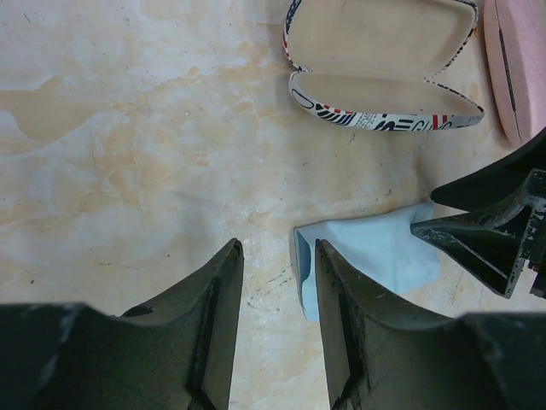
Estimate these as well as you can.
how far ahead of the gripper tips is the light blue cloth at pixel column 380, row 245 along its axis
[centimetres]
6.0 centimeters or so.

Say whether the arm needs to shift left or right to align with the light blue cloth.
Right, judging by the image.

